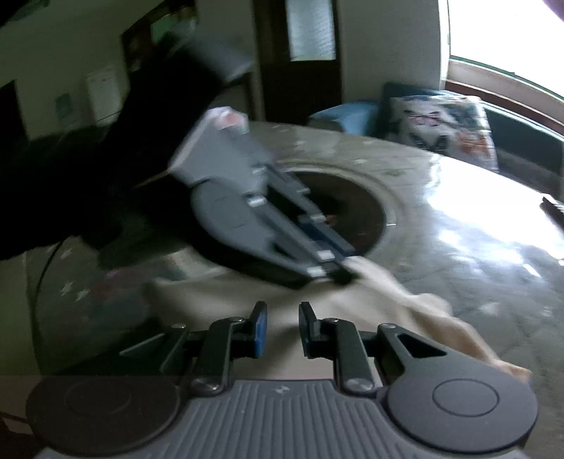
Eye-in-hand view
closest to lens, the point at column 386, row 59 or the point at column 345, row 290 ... the point at column 345, row 290
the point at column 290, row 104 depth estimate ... 2.322 m
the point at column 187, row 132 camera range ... 0.100 m
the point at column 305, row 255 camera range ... 0.162 m
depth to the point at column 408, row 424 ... 0.037 m
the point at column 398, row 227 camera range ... 0.288 m
